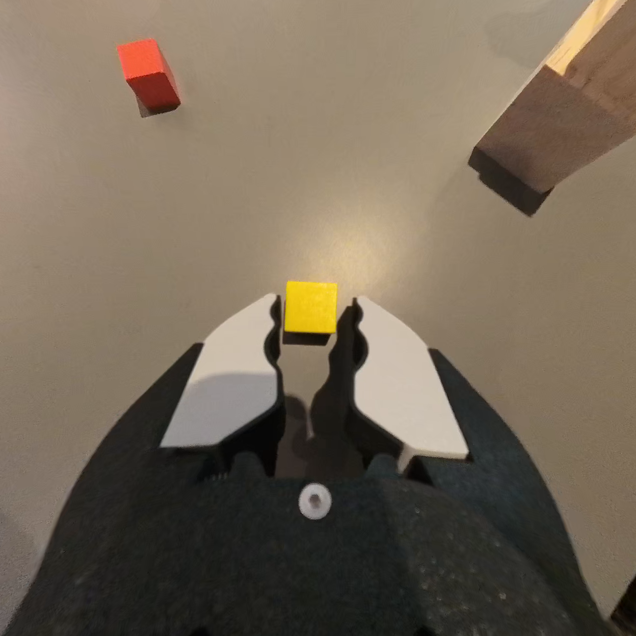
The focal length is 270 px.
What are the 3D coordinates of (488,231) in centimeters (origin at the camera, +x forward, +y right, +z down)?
(16.2, 10.3, -5.3)

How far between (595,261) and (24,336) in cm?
33.5

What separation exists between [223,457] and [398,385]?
0.050 metres

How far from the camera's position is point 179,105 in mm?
162

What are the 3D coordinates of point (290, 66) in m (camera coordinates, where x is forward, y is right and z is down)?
(0.166, -0.017, -0.157)

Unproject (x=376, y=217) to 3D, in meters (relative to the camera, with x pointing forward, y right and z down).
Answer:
(0.161, 0.035, -0.060)

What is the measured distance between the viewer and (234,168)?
6.31 inches

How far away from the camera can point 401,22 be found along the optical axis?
0.560 ft

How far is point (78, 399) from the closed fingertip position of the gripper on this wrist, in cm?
14.2

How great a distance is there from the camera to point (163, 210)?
15.7 centimetres

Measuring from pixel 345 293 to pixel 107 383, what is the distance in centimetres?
14.3

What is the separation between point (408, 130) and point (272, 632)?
21.4 centimetres

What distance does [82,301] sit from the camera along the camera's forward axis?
151 millimetres

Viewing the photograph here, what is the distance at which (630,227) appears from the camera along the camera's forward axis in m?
0.164

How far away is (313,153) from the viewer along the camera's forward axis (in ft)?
0.533

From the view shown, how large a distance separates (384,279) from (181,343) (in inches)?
4.82

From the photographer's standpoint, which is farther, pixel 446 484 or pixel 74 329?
pixel 74 329

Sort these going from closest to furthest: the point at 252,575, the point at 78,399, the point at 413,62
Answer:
the point at 252,575 → the point at 78,399 → the point at 413,62

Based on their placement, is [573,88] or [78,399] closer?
[573,88]

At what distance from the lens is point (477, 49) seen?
171 millimetres

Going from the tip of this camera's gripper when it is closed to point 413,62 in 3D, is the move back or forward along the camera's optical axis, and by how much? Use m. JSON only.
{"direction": "forward", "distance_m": 0.025}

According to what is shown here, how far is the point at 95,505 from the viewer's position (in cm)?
5.1

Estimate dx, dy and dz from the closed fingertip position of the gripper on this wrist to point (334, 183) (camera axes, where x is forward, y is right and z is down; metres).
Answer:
(0.018, 0.011, -0.072)

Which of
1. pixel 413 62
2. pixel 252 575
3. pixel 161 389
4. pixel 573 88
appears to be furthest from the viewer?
pixel 413 62

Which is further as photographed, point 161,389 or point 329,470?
point 329,470

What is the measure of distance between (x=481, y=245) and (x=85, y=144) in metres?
0.244

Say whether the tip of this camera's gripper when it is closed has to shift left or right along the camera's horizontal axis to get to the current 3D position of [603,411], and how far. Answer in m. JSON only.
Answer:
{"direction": "right", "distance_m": 0.166}
